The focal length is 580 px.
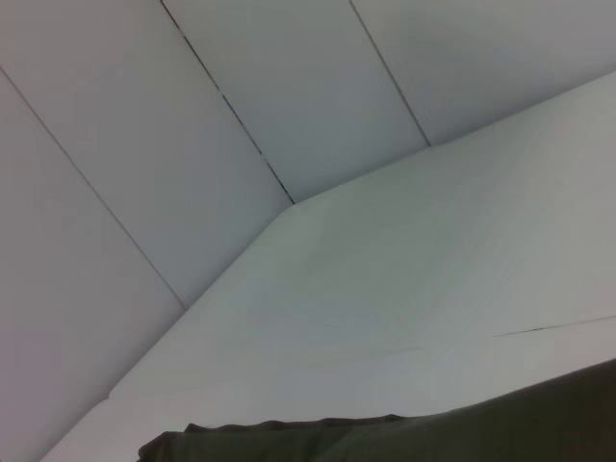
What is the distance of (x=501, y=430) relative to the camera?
0.376 m

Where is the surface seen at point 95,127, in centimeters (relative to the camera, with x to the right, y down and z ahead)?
(-38.8, -18.8, 104.6)

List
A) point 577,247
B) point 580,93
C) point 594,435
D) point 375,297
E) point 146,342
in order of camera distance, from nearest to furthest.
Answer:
1. point 594,435
2. point 577,247
3. point 375,297
4. point 580,93
5. point 146,342

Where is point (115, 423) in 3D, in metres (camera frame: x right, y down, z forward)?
(-0.272, 0.262, 0.807)

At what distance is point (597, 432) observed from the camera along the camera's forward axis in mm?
332

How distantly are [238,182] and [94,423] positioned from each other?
0.572m

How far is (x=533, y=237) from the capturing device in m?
0.583

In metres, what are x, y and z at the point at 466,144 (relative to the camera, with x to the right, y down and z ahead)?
(0.253, -0.146, 0.972)

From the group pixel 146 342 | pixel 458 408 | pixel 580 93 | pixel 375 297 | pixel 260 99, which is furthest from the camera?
pixel 260 99

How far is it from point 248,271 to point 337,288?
34.4cm

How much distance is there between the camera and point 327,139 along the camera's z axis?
1178mm

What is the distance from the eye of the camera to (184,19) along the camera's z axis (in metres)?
1.190

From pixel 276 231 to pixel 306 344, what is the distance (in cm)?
56.9

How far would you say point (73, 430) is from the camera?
88.3 cm

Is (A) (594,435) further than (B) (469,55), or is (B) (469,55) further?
(B) (469,55)

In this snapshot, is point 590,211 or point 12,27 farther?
point 12,27

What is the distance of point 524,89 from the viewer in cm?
92.8

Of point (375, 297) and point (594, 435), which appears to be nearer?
point (594, 435)

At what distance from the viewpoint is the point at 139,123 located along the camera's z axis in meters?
1.108

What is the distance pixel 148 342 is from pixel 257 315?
0.972 feet

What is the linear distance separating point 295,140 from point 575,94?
552mm

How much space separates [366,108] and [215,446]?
70.7 cm

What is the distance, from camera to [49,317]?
92.8cm
